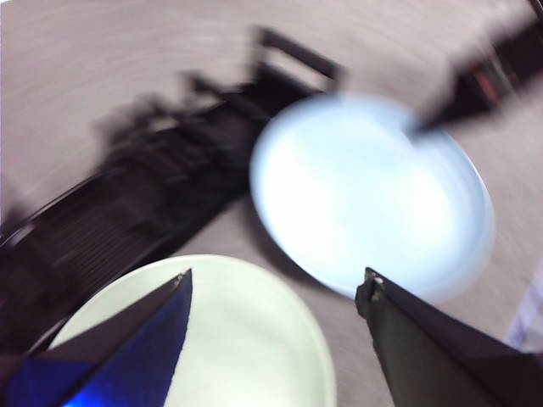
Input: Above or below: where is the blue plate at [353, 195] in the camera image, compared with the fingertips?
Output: above
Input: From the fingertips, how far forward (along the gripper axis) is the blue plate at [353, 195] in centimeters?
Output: ~25 cm
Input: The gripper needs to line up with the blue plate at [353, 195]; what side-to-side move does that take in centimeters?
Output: right by 8 cm
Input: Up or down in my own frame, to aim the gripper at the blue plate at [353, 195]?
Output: down
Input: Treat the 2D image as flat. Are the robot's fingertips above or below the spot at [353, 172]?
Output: below
